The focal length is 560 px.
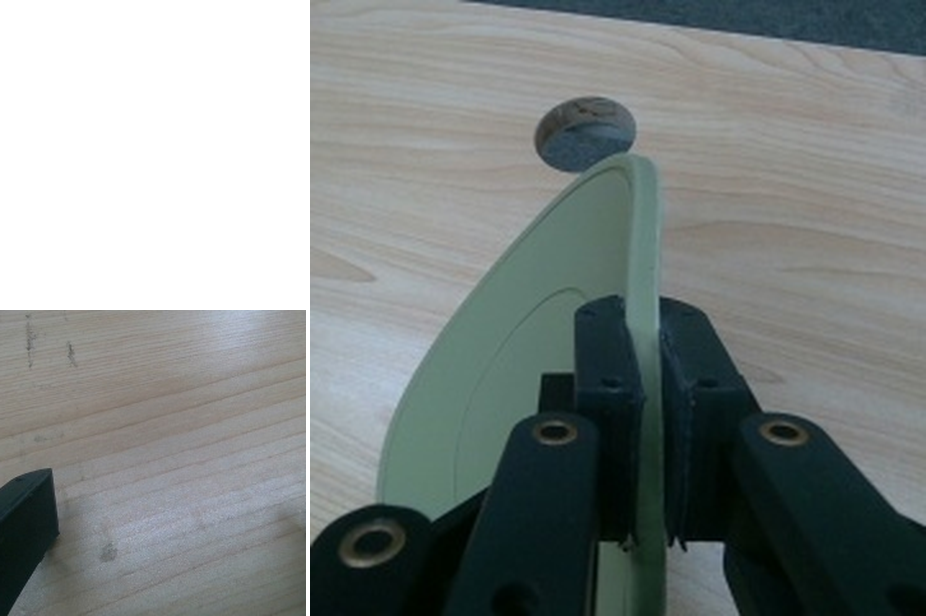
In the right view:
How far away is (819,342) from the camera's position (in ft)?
0.697

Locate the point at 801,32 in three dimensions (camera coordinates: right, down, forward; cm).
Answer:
(36.3, -54.9, 112.4)

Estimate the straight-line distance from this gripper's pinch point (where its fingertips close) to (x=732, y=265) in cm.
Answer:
12.8

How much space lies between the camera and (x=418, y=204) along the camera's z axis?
10.21 inches

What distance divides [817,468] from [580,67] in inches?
10.72

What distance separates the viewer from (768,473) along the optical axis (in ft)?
0.210

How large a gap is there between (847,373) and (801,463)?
0.503ft

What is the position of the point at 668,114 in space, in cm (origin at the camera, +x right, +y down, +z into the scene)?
(2.4, -9.4, 27.2)

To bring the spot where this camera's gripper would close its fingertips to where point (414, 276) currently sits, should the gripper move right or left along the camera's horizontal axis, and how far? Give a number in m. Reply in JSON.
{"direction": "left", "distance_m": 0.092}

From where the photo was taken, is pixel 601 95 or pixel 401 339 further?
pixel 601 95

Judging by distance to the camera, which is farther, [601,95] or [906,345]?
[601,95]

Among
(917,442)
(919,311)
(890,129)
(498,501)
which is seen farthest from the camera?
(890,129)

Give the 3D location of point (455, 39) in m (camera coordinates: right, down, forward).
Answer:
(-0.093, -0.153, 0.313)

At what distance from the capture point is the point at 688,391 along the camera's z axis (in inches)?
3.07

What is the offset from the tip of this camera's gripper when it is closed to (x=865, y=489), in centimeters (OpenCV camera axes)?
(2.4, 1.3, -5.1)

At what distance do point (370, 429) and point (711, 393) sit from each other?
17.5cm

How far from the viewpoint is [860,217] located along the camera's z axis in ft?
0.775

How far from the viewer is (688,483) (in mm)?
79

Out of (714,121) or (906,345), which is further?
(714,121)

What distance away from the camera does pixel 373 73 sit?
30.6 centimetres

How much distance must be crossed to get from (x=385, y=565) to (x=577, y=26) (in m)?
0.313

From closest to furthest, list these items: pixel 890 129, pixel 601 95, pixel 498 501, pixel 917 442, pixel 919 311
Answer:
1. pixel 498 501
2. pixel 917 442
3. pixel 919 311
4. pixel 890 129
5. pixel 601 95

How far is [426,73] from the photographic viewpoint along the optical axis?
0.302 m

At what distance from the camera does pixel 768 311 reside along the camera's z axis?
220 millimetres

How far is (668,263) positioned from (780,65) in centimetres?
12.7

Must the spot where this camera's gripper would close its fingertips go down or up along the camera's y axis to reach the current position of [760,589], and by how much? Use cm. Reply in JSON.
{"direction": "down", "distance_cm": 2.8}

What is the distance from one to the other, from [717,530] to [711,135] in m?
0.217
